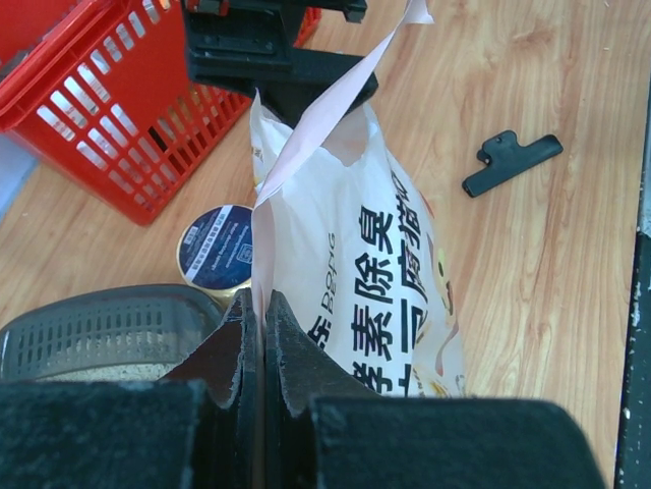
**Looking at this frame, should the TCP go left to align with the bag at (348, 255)?
1: No
2: Yes**
1

**What's the along-axis gap between the gripper tips and the black clip at (510, 158)?
1: 13.2 centimetres
2: 26.1 centimetres
3: 51.4 centimetres
4: 101.4 centimetres**
2

**Estimate how much forward motion is left before the fingertips draw even with the bag.
1: 2.6 centimetres
2: 3.9 centimetres**
2

**What's the left-right separation from the fingertips to the black clip at (510, 158)?
1: left by 24.2 centimetres
2: right by 24.2 centimetres**
2

